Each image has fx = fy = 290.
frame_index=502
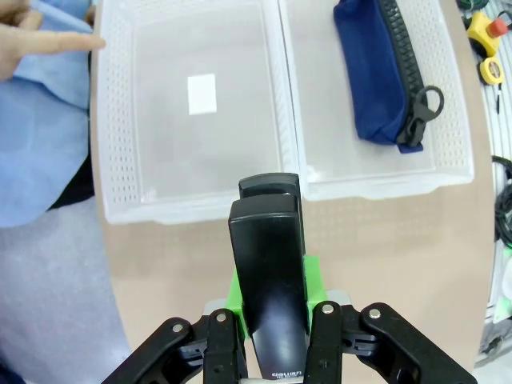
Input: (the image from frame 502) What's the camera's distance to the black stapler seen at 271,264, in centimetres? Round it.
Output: 11 centimetres
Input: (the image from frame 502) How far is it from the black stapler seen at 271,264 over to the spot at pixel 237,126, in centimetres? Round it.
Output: 27 centimetres
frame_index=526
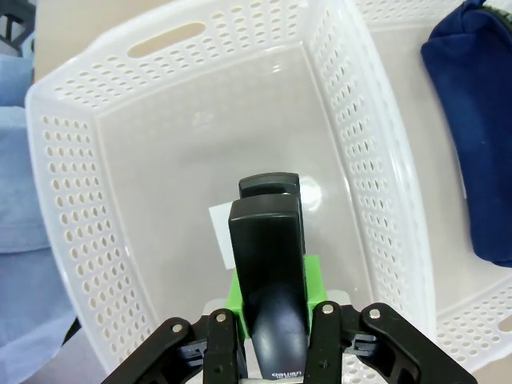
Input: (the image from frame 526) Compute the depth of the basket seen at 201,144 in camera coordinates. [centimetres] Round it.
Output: 22 centimetres
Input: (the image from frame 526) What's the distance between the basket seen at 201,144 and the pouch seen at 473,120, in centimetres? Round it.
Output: 21 centimetres
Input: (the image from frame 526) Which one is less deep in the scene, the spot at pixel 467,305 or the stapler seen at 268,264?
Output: the stapler seen at 268,264
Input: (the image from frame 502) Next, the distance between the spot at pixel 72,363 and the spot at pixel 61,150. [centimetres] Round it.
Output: 180 centimetres
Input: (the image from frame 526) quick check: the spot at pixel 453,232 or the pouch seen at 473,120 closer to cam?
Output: the pouch seen at 473,120
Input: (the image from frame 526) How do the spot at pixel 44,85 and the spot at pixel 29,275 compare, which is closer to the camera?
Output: the spot at pixel 44,85
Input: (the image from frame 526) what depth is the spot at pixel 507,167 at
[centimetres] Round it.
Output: 15 centimetres
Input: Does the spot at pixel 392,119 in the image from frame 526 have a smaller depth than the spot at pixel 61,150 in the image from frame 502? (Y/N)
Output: Y
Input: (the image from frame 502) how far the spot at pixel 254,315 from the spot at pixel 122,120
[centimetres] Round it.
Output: 30 centimetres
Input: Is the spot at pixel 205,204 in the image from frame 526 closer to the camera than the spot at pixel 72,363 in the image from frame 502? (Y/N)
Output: Y
